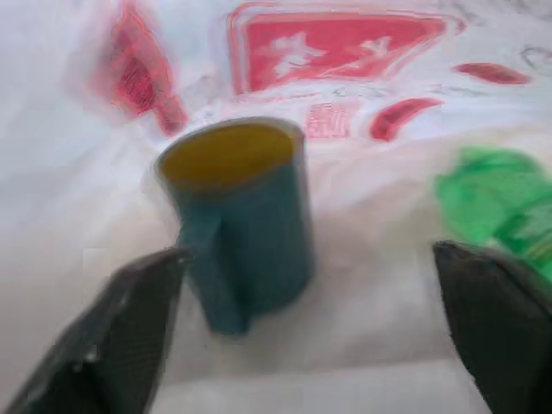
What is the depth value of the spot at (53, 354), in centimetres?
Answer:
Its depth is about 6.1 centimetres.
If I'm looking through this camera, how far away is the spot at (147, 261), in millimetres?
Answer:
Around 81 millimetres.
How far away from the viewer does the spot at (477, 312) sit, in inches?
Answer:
I'd say 3.1 inches.
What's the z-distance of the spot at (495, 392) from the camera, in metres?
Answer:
It's about 0.073 metres away.
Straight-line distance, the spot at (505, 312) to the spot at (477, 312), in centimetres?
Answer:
About 0.9 centimetres, straight-line.
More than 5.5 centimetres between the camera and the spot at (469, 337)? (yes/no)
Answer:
Yes
